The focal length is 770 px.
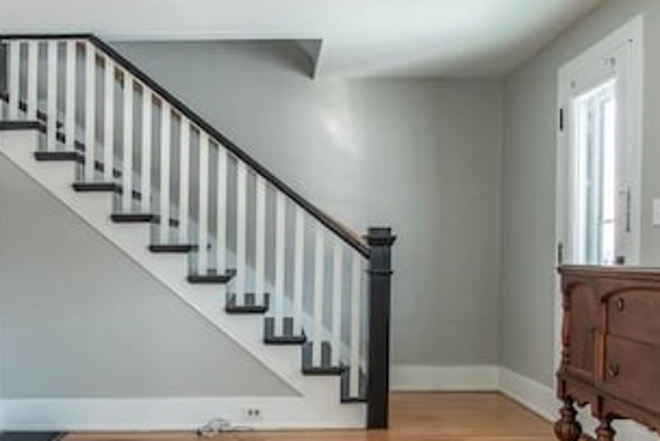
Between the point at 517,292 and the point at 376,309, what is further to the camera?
the point at 517,292

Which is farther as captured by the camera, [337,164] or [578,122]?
[337,164]

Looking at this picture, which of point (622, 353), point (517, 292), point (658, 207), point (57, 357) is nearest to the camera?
point (622, 353)

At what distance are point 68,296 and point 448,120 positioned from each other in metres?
3.37

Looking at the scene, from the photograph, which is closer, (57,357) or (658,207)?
(658,207)

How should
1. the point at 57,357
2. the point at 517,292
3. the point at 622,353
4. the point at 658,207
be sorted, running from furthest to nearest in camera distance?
the point at 517,292 → the point at 57,357 → the point at 658,207 → the point at 622,353

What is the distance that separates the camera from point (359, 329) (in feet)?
16.3

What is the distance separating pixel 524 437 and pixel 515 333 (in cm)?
147

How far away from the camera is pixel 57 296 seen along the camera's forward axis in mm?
4725

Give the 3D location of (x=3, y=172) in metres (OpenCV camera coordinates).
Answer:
(-2.04, -0.30, 4.73)

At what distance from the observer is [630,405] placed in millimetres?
2652

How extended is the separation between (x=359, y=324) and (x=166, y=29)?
7.17 feet

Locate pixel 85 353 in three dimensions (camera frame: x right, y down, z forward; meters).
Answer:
(-1.54, 0.83, 4.71)

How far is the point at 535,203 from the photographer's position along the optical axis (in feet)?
18.6

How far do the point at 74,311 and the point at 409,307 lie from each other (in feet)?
9.21

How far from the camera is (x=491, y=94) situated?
21.4ft

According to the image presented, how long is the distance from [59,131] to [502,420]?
139 inches

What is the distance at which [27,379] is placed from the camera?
4.67m

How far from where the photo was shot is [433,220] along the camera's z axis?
6445 millimetres

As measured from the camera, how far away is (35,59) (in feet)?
16.0

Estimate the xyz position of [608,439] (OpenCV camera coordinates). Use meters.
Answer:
(1.05, 0.83, 2.96)

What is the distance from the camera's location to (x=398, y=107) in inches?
254

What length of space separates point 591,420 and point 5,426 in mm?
3528
